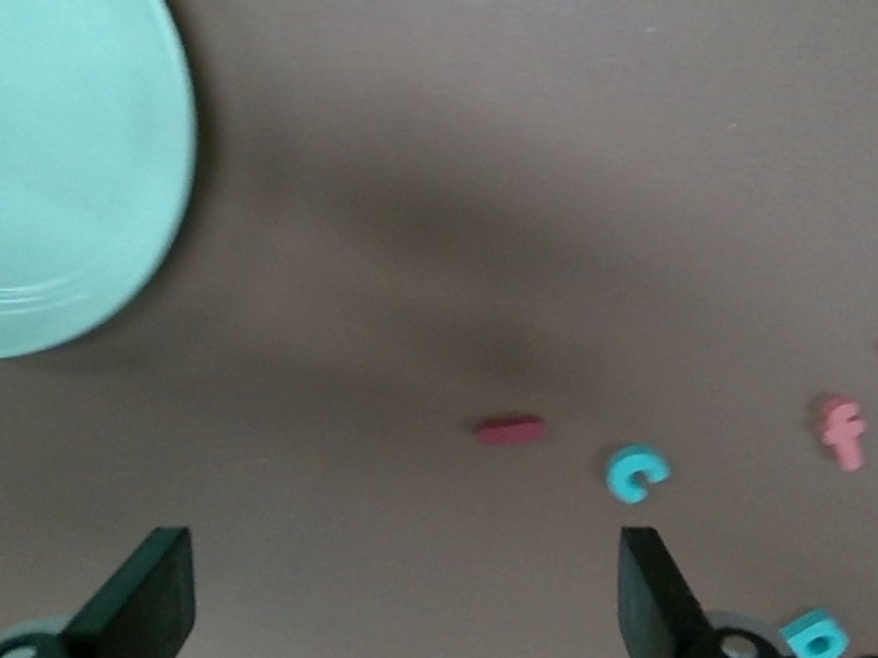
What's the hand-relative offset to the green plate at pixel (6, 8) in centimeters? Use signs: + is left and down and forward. (15.5, -14.9, 11.4)
